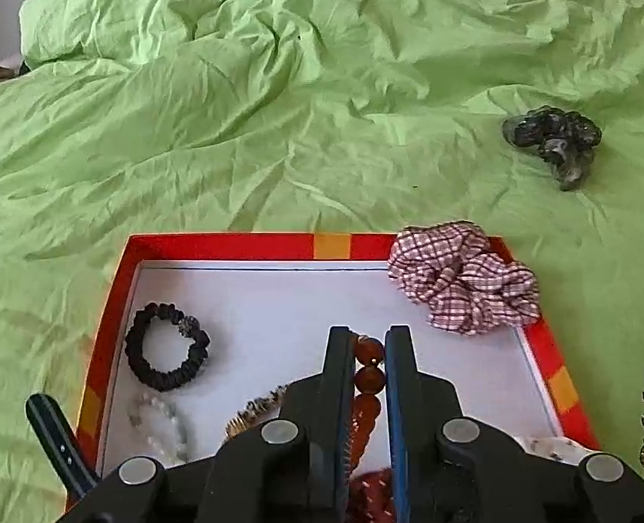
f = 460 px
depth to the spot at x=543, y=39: 0.432 meters
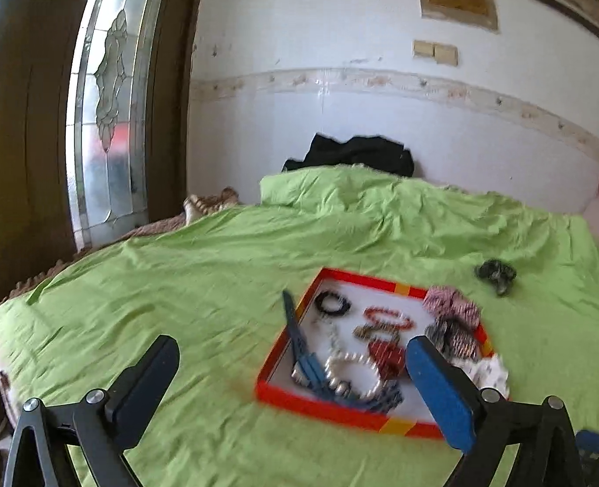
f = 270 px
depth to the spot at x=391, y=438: 0.181 meters
